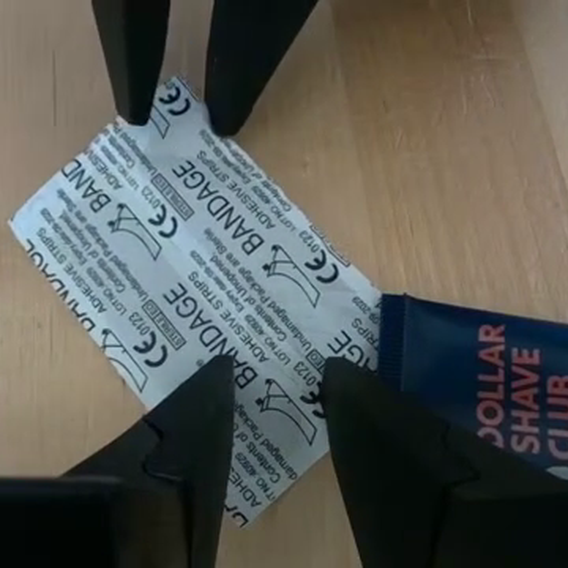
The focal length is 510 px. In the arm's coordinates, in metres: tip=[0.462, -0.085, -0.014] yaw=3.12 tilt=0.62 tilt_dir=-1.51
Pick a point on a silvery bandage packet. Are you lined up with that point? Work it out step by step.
Silvery bandage packet: at (198, 270)
Where the gripper would land if lowered straight down: (278, 377)
Error right in the picture ≈ -0.017 m
Error up in the picture ≈ 0.024 m
Picture right, in the arm's axes = (cos(yaw), sin(yaw)) = (cos(3.12), sin(3.12)) = (-1.000, 0.022)
Picture up, in the arm's axes = (-sin(yaw), cos(yaw)) = (-0.022, -1.000)
Move = error right · picture right + error up · picture up = -0.017 · (-1.000, 0.022) + 0.024 · (-0.022, -1.000) = (0.016, -0.024) m
Target = tip + move = (0.462, -0.085) + (0.016, -0.024) = (0.478, -0.109) m
Length of the move = √(0.016² + (-0.024)²) = 0.029 m
Lined up (within 0.02 m)? 0.029 ≥ 0.02, so no
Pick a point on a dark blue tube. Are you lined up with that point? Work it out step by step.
Dark blue tube: at (541, 412)
Where the gripper would land if lowered straight down: (278, 377)
Error right in the picture ≈ 0.047 m
Error up in the picture ≈ -0.009 m
Picture right, in the arm's axes = (cos(yaw), sin(yaw)) = (cos(3.12), sin(3.12)) = (-1.000, 0.022)
Picture up, in the arm's axes = (-sin(yaw), cos(yaw)) = (-0.022, -1.000)
Move = error right · picture right + error up · picture up = 0.047 · (-1.000, 0.022) + (-0.009) · (-0.022, -1.000) = (-0.047, 0.010) m
Target = tip + move = (0.462, -0.085) + (-0.047, 0.010) = (0.415, -0.075) m
Length of the move = √((-0.047)² + 0.010²) = 0.048 m
Lined up (within 0.02 m)? 0.048 ≥ 0.02, so no
